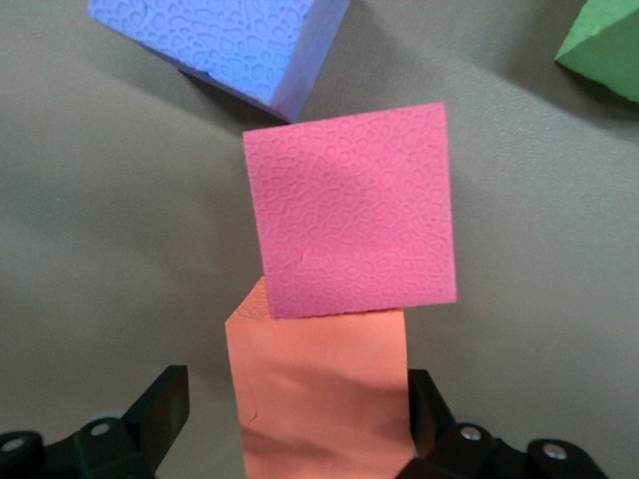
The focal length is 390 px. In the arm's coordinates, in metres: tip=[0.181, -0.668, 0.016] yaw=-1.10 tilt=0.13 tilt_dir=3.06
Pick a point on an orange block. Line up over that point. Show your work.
Orange block: pixel (318, 394)
Spot straight below the gripper: (298, 389)
Offset right in the image ~ 0.011 m
Offset up in the image ~ 0.019 m
Image right, in the arm's axes = (cos(yaw), sin(yaw)) = (cos(-1.10), sin(-1.10)) = (0.454, -0.891)
Image up, in the arm's axes = (-sin(yaw), cos(yaw)) = (0.891, 0.454)
Move = offset right * image right + offset up * image up = 0.011 * (0.454, -0.891) + 0.019 * (0.891, 0.454) = (0.022, -0.001) m
Target = tip + move = (0.181, -0.668) + (0.022, -0.001) = (0.203, -0.669) m
Length of the move = sqrt(0.022**2 + (-0.001)**2) = 0.022 m
Lined up before the move (within 0.02 m)? 0.022 >= 0.02, so no
